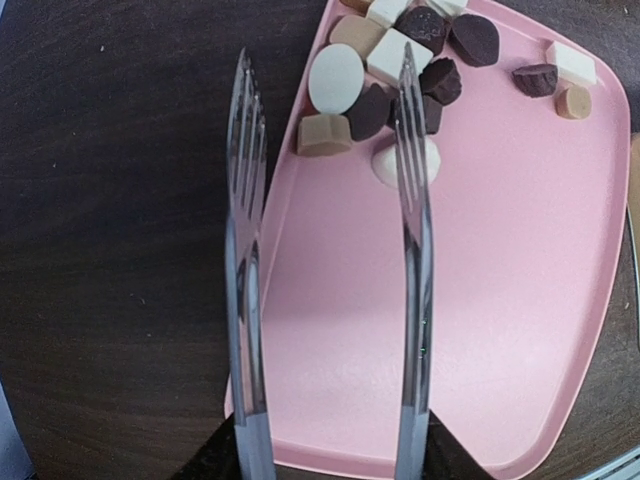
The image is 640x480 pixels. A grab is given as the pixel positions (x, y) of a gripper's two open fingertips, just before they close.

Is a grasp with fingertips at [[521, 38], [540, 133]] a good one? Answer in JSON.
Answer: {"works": true}

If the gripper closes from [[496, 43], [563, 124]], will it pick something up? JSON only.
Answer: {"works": false, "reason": "blocked"}

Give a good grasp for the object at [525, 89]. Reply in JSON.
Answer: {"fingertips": [[518, 38], [543, 132]]}

